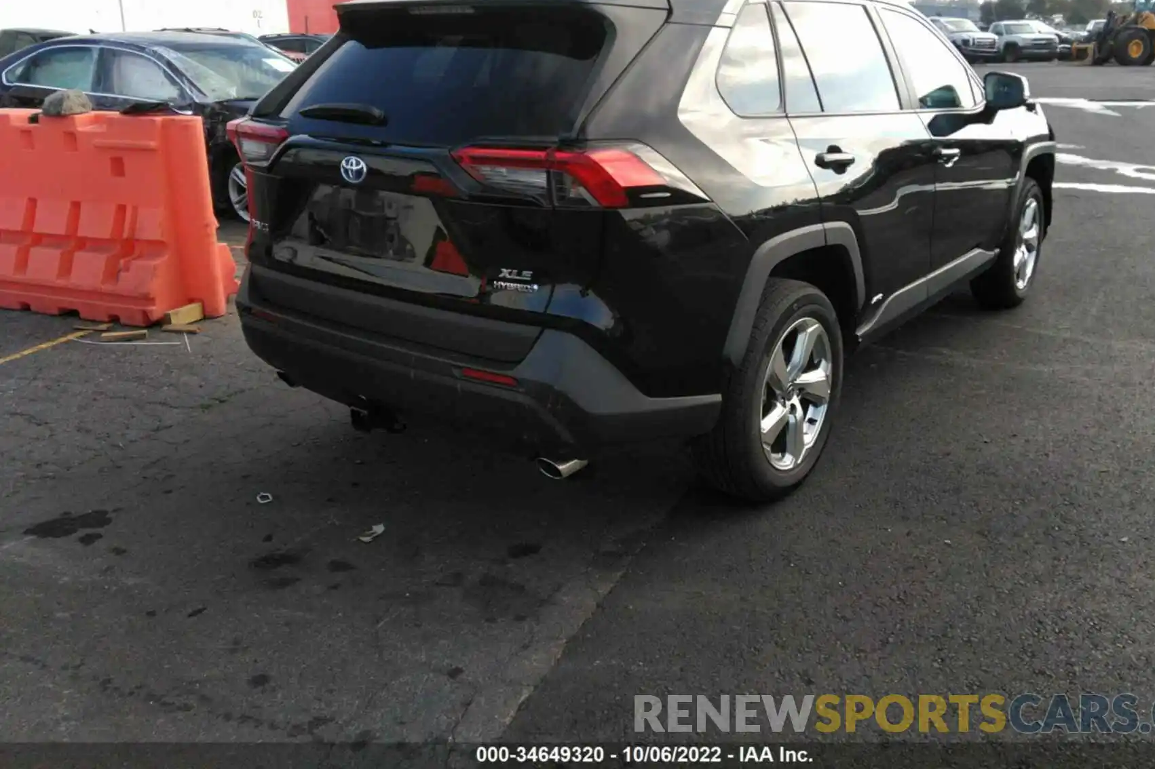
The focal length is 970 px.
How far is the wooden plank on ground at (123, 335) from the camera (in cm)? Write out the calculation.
Edges: (99, 337), (148, 334)
Real size ~ 27.2 cm
Size in pixels = sqrt((148 - 99)**2 + (337 - 334)**2) = 49 px
Depth = focal length * real size / size in pixels = 970 * 27.2 / 49 = 538.4 cm
